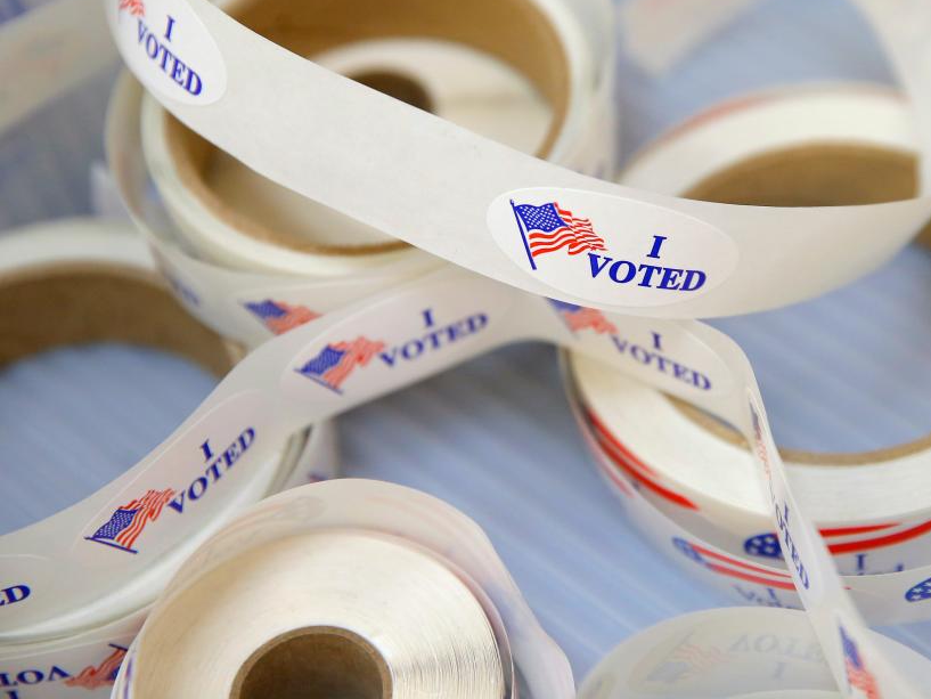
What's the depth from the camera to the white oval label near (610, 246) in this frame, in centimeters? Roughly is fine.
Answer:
34 cm
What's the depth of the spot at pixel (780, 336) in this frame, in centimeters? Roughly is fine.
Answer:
41 cm
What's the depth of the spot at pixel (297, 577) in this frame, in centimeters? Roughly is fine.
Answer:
35 cm
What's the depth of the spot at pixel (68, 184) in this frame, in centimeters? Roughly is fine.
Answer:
44 cm
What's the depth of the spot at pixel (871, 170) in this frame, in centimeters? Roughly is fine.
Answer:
41 cm
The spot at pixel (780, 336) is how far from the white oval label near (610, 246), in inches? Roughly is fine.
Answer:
3 in
